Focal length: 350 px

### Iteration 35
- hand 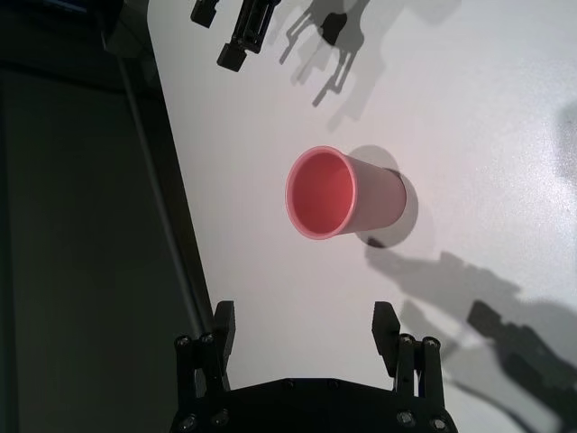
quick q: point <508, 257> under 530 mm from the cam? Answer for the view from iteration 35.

Yep

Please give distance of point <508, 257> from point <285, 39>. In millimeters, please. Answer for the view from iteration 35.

325 mm


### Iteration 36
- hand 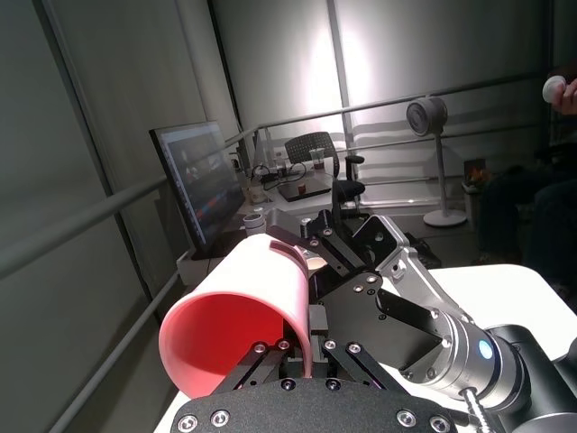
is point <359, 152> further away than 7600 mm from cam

Nope


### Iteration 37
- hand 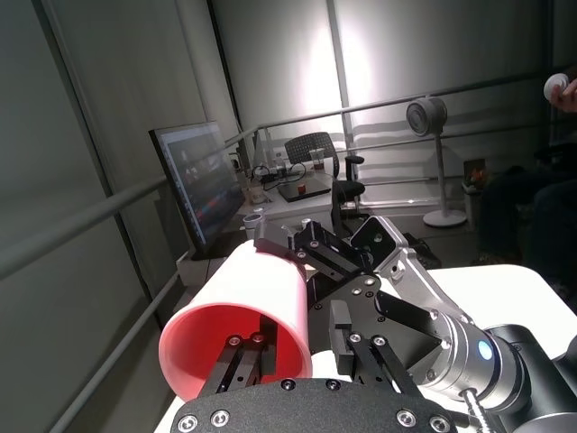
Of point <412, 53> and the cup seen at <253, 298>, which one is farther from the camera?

Point <412, 53>

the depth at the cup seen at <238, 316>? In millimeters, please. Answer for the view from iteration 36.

216 mm

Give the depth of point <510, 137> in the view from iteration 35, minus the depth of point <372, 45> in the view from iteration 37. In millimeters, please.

-2572 mm

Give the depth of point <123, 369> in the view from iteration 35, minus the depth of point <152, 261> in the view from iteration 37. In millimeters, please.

-662 mm

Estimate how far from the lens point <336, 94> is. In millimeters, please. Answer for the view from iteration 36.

3033 mm

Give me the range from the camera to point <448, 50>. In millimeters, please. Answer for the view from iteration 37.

2680 mm

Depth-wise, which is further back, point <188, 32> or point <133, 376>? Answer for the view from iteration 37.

Point <188, 32>

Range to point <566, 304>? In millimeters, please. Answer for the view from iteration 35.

213 mm

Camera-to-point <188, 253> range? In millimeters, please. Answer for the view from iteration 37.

1316 mm

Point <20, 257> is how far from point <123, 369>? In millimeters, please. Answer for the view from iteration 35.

353 mm

